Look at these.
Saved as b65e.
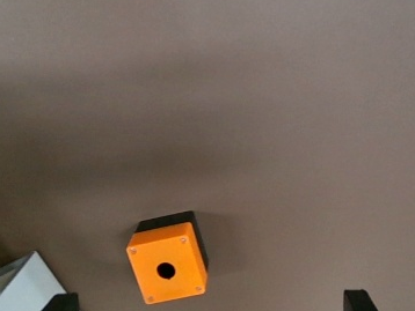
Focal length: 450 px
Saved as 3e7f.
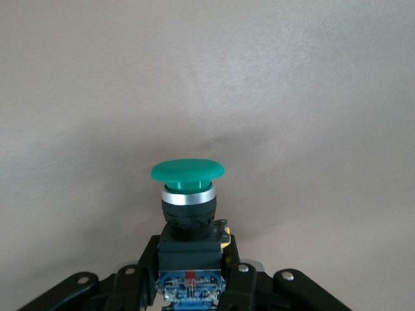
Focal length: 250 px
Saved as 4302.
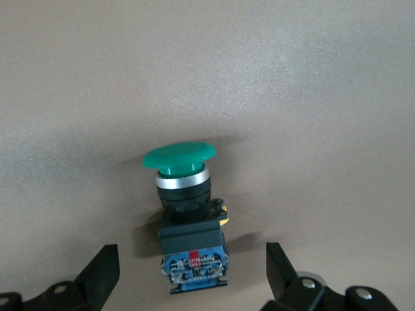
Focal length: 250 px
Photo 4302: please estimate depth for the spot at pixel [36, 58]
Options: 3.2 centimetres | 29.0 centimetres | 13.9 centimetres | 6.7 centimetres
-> 13.9 centimetres
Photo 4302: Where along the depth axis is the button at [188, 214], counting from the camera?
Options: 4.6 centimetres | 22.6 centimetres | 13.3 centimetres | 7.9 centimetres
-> 13.3 centimetres
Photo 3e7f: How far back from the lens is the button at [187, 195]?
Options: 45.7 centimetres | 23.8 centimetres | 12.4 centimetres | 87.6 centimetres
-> 12.4 centimetres
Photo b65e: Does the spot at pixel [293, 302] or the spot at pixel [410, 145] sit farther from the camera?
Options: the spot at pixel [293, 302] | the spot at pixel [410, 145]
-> the spot at pixel [293, 302]
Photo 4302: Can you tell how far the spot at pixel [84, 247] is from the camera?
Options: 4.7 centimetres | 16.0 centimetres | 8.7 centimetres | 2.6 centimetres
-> 16.0 centimetres
